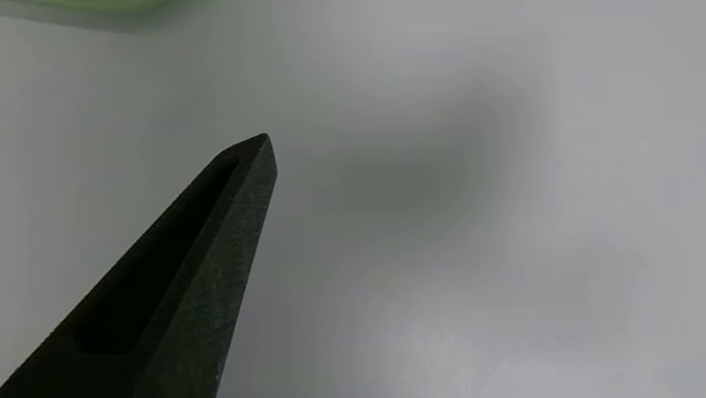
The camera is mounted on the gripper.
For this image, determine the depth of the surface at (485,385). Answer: 23.0 cm
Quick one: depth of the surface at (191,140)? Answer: 23.7 cm
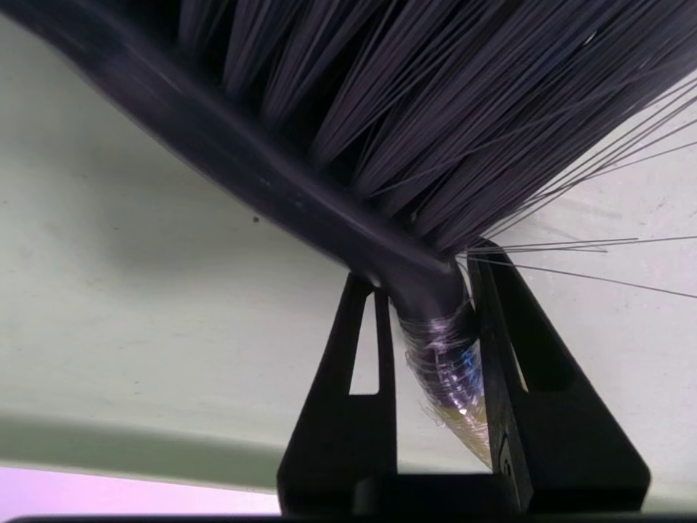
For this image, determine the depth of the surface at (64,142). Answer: 10.4 cm
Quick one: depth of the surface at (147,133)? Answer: 10.4 cm
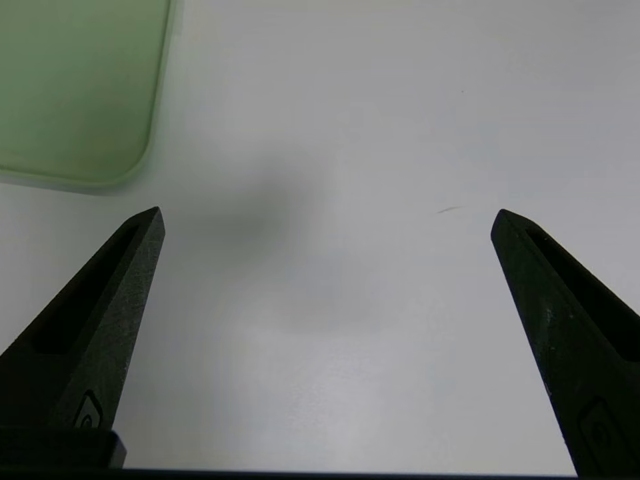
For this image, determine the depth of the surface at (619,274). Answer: 32.1 cm
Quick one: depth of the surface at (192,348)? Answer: 26.0 cm
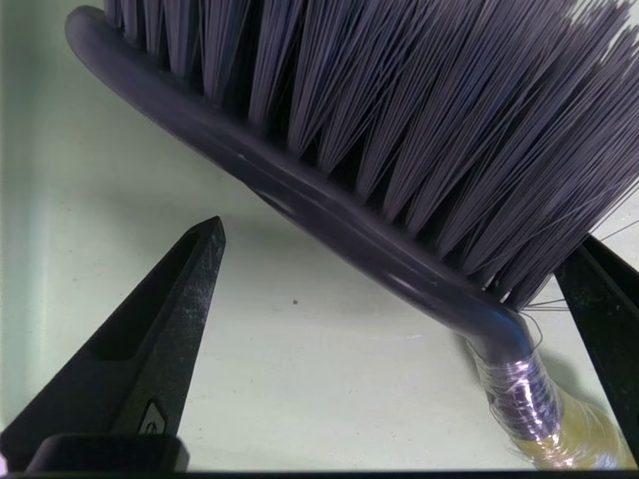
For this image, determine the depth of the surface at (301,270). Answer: 14.1 cm
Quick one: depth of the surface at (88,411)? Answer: 6.6 cm
